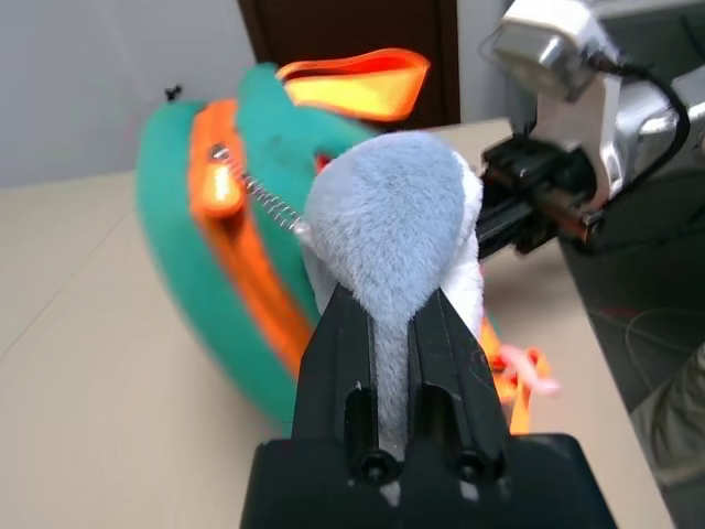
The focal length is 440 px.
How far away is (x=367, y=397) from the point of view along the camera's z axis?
8.3cm

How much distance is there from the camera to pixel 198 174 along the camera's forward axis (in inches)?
7.19

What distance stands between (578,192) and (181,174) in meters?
0.22

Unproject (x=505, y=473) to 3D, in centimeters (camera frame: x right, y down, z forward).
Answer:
(2.1, 2.9, 6.1)

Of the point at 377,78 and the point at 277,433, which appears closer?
the point at 377,78

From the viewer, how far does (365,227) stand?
0.12 metres

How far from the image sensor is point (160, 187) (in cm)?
18.7

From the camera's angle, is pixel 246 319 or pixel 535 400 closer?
pixel 246 319

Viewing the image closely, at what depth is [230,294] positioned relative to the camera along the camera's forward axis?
18.6 cm

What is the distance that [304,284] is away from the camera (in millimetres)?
189

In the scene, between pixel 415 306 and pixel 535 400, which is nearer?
pixel 415 306

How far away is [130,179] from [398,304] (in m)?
0.76

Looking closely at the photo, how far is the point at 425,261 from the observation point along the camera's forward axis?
111 mm

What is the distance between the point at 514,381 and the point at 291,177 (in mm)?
180

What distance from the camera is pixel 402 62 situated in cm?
23.0

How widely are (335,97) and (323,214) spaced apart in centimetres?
11.5

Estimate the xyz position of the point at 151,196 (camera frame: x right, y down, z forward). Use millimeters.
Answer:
(-87, -30, 187)
